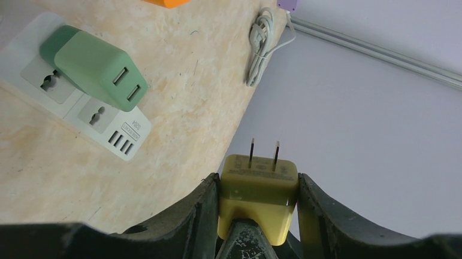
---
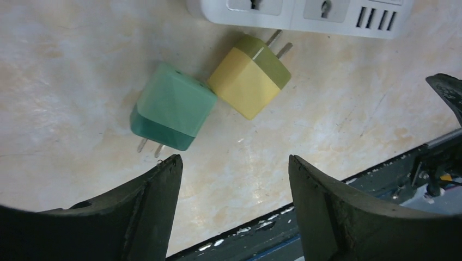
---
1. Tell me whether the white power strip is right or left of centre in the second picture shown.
right
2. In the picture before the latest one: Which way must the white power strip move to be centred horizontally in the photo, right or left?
right
